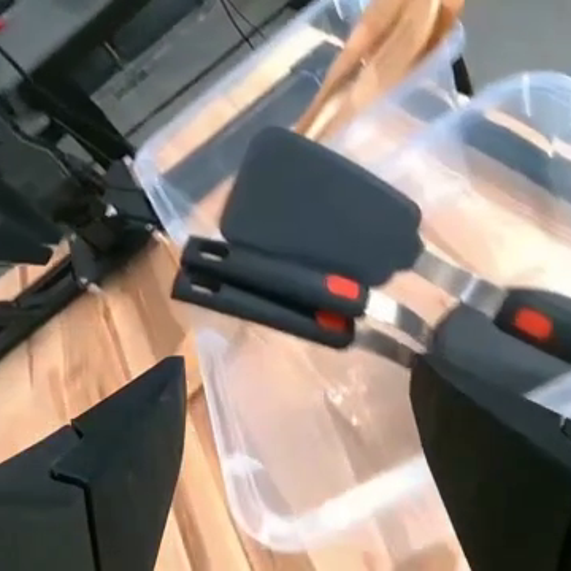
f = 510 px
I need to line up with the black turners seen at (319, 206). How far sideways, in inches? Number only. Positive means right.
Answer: +1.1
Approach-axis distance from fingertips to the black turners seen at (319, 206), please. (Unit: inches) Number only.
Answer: 8.5
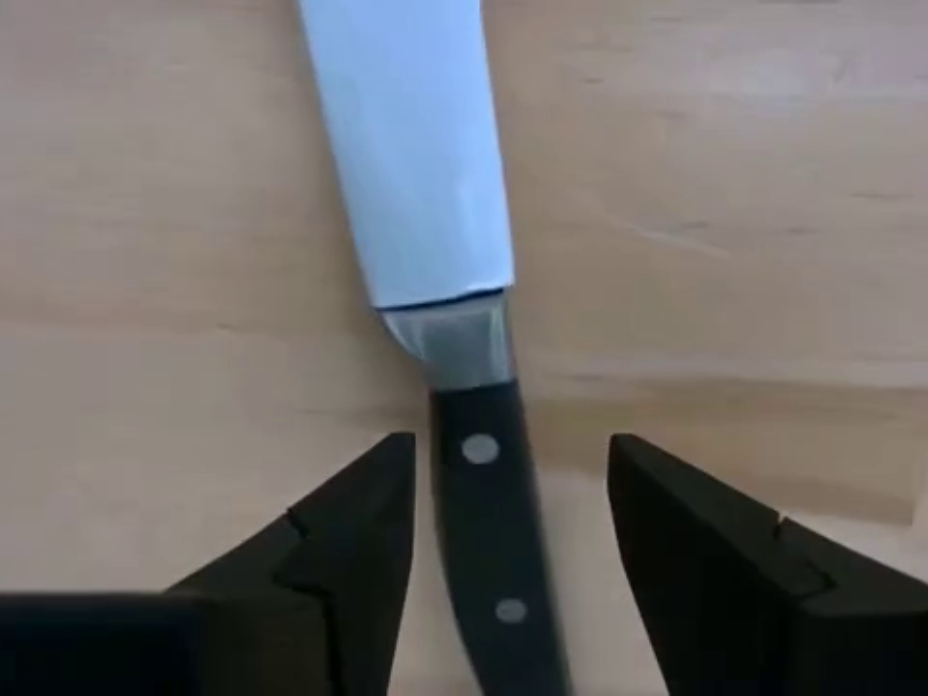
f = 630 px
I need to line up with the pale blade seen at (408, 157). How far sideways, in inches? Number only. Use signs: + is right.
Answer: -0.7
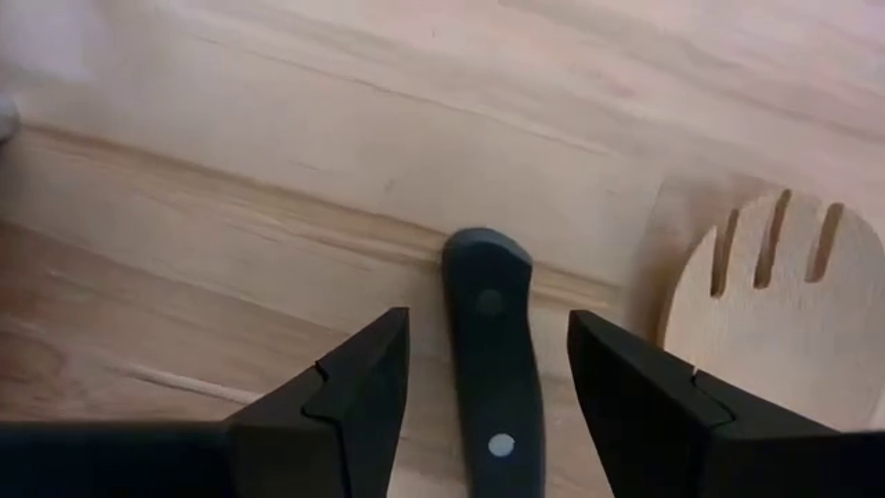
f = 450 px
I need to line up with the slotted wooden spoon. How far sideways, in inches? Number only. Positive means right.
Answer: +3.2
